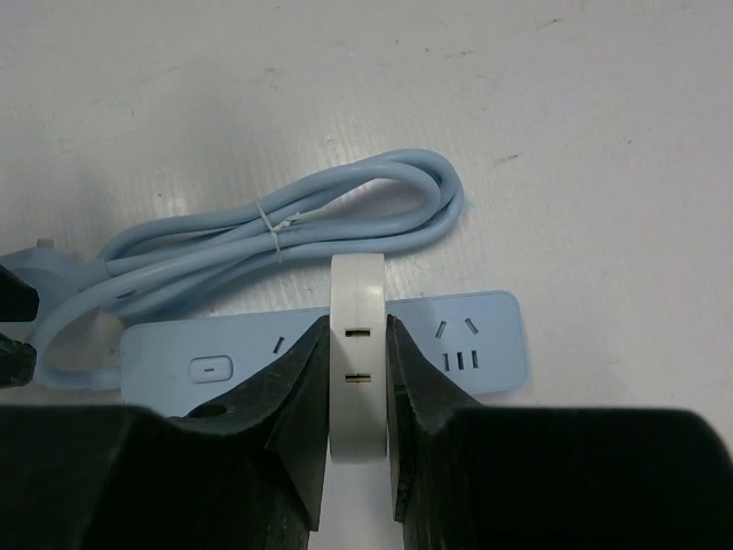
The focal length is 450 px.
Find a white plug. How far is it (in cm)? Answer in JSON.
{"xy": [356, 292], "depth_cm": 13.3}
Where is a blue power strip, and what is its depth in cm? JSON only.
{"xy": [481, 344], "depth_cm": 19.7}
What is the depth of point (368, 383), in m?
0.128
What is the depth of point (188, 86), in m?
0.234
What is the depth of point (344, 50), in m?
0.242
